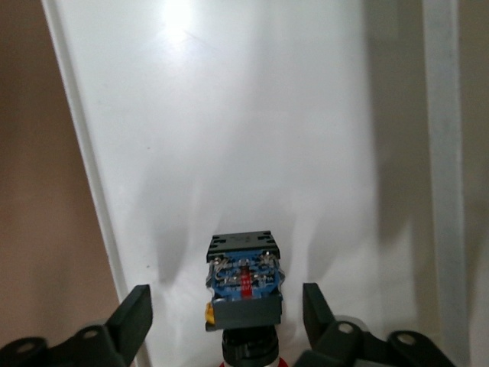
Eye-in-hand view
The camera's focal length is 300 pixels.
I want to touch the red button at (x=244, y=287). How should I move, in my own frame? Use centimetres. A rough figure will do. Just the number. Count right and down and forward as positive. 1, -2, -3
